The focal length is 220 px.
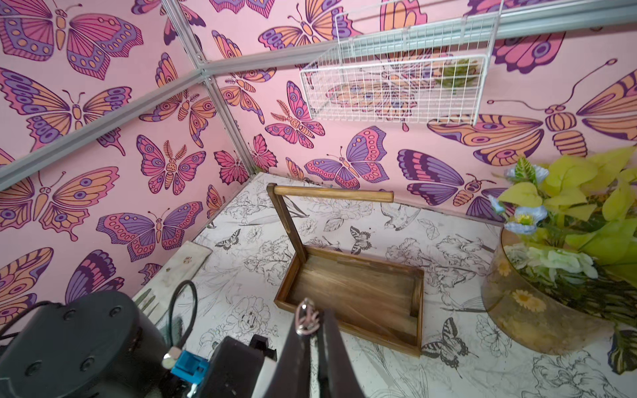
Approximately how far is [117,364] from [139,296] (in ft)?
2.168

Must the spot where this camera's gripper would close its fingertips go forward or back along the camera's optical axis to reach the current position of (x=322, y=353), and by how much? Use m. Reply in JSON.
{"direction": "back", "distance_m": 0.022}

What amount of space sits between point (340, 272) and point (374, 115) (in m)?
0.373

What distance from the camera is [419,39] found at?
0.390 m

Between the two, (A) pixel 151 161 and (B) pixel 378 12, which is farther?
(A) pixel 151 161

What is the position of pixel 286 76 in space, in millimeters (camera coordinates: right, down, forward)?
(-74, -309, 626)

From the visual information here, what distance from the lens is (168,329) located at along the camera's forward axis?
0.549m

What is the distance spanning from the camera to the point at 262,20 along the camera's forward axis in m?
0.559

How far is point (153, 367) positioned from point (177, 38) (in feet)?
2.735

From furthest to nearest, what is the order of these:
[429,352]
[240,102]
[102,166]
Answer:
[240,102] → [102,166] → [429,352]

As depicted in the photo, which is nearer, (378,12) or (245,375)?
(245,375)

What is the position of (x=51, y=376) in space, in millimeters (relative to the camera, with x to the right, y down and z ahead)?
(-137, 89, 118)

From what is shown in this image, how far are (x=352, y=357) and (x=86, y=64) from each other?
86.4cm

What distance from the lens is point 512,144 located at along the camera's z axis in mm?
450

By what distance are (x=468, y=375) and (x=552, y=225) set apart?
0.260 meters

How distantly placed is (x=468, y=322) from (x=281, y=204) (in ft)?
1.366

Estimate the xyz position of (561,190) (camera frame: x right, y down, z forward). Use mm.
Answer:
(317, -6, 284)

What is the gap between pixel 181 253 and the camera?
72.2cm

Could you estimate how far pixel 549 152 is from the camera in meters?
0.426

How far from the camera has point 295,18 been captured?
1.690 ft

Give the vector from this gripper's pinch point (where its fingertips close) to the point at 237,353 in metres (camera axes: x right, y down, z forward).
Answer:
(-0.042, 0.030, 0.028)

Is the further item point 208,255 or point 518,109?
point 208,255

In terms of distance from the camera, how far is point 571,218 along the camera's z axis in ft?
0.953

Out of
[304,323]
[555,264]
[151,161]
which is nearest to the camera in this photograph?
[304,323]

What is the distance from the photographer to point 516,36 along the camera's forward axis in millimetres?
329

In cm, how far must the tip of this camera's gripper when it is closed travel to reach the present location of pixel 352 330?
40.2

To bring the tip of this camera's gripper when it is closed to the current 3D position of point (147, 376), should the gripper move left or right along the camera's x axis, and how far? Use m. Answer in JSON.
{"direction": "left", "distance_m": 0.113}
